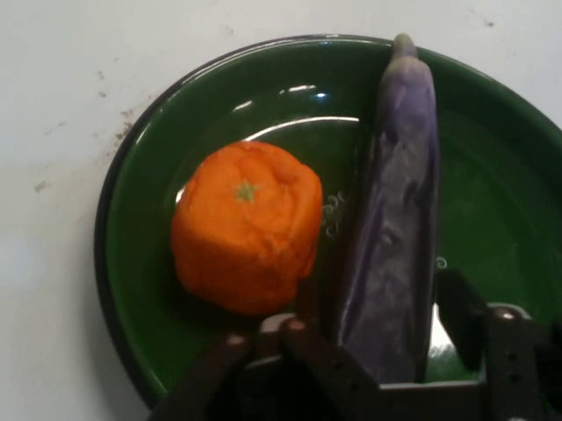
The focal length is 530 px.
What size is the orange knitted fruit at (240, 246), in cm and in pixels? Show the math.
True size ≈ 6.7 cm
Edge pixels: (215, 303), (284, 149)
Size in the image = √((284 - 215)² + (303 - 149)²) = 169 px
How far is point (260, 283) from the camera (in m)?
0.197
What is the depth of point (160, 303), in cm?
21.3
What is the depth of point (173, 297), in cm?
21.8
